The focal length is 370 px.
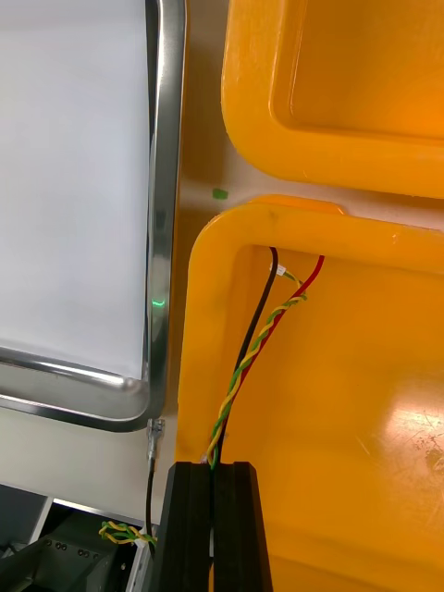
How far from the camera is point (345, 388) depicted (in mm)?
218

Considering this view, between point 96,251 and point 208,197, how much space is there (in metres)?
0.07

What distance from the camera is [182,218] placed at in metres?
0.20

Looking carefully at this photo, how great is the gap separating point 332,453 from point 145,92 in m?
0.24

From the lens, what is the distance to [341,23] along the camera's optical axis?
0.15 meters

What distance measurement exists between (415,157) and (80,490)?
13.41 inches

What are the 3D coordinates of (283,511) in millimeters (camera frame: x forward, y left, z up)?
(269, -52, -160)

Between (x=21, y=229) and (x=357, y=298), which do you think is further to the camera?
(x=21, y=229)

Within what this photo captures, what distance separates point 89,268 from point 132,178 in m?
0.06

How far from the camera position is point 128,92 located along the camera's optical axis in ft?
0.58

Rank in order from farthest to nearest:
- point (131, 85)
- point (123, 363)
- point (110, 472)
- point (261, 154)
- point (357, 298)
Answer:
point (110, 472) → point (123, 363) → point (357, 298) → point (131, 85) → point (261, 154)

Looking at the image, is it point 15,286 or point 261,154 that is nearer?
point 261,154

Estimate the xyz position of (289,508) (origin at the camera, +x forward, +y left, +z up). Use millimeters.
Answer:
(267, -56, -157)

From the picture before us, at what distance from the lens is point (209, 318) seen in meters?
0.15

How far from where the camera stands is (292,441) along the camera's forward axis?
0.794 ft

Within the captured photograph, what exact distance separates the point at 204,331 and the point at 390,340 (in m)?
0.12

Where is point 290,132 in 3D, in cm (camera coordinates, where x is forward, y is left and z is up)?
(11.3, -2.4, 5.1)

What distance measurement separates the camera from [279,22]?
104 mm

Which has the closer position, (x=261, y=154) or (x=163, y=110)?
(x=261, y=154)

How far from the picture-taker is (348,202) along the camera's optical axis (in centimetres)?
18.0

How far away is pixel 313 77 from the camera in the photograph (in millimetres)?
161

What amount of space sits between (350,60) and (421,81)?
0.03m

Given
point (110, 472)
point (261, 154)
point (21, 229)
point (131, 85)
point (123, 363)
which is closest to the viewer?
point (261, 154)
